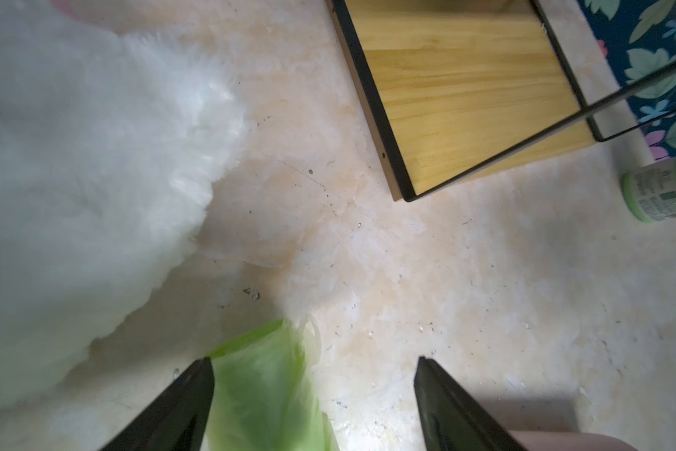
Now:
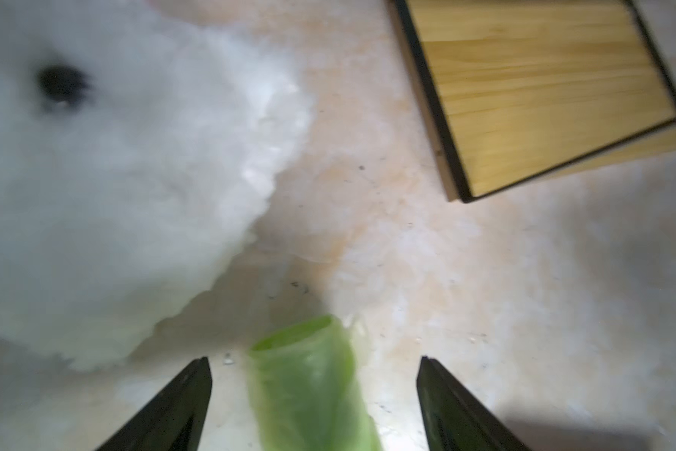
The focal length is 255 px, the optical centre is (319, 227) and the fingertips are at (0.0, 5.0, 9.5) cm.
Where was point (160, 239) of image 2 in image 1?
[76, 256]
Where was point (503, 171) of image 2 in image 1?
[442, 170]
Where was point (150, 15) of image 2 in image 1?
[58, 19]
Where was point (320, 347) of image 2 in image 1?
[269, 350]
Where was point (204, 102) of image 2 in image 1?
[121, 113]
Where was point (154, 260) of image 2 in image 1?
[72, 279]
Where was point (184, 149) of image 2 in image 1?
[98, 162]
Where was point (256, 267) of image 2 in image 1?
[205, 276]
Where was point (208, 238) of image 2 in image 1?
[135, 252]
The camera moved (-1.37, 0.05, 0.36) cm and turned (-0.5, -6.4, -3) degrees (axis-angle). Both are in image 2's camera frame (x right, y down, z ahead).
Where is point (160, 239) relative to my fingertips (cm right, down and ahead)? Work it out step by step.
In image 1: (76, 256)
Lens distortion: small
Corrected for the turn = (76, 256) rotated by (0.5, 6.4, 3) degrees = (124, 240)
Parallax in x = 124 - 160 = -36 px
Pixels from centre = 124 - 319 = -195 px
Depth = (focal length × move right - pixels from centre × move ahead) / parallax = (255 × (-1.37) - (-195) × 0.36) / (-36) = (-349.35 - (-70.2)) / (-36) = -279.15 / (-36) = 7.8 cm
Right of the camera = (x - centre x) × depth / focal length = (160 - 319) × 7.8 / 255 = -4.9 cm
Down from the camera = (y - centre y) × depth / focal length = (239 - 227) × 7.8 / 255 = 0.4 cm
From the fingertips = (right, down, depth) - fingertips = (-4.9, 0.4, 7.8) - (0.0, 5.0, 9.5) = (-4.9, -4.6, -1.7) cm
Between the fingers? no
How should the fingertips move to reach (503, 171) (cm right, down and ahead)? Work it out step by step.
In image 1: (442, 170)
Lens distortion: small
Corrected for the turn = (442, 170) rotated by (0.5, 6.4, 3) degrees = (483, 172)
Parallax in x = 483 - 503 = -20 px
Pixels from centre = 483 - 319 = 164 px
Depth = (focal length × move right - pixels from centre × move ahead) / parallax = (255 × (-1.37) - 164 × 0.36) / (-20) = (-349.35 - 59.04) / (-20) = -408.39 / (-20) = 20.4 cm
Right of the camera ≈ 14.8 cm
Down from the camera ≈ -4.2 cm
From the fingertips = (right, down, depth) - fingertips = (14.8, -4.2, 20.4) - (0.0, 5.0, 9.5) = (14.8, -9.2, 10.9) cm
Between the fingers? no
